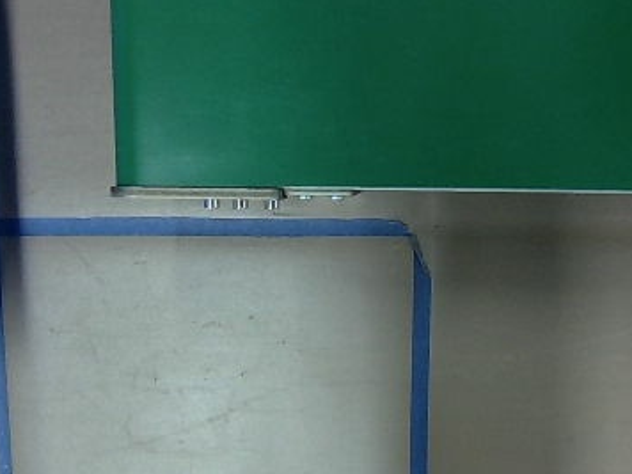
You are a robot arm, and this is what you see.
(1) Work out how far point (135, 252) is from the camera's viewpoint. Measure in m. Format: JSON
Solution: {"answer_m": 0.465}
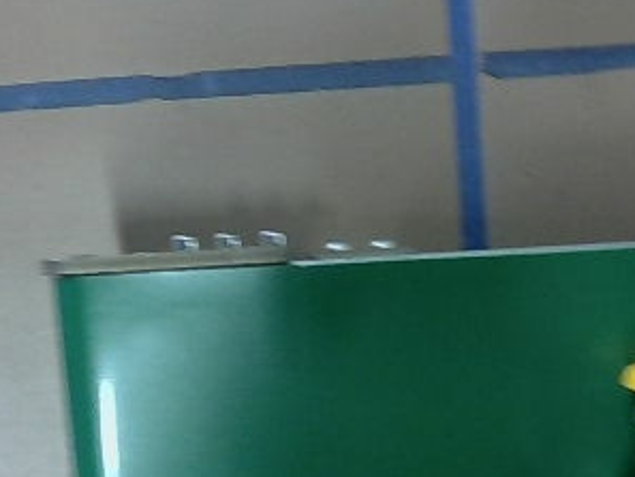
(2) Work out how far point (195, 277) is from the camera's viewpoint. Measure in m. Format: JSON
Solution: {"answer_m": 0.319}
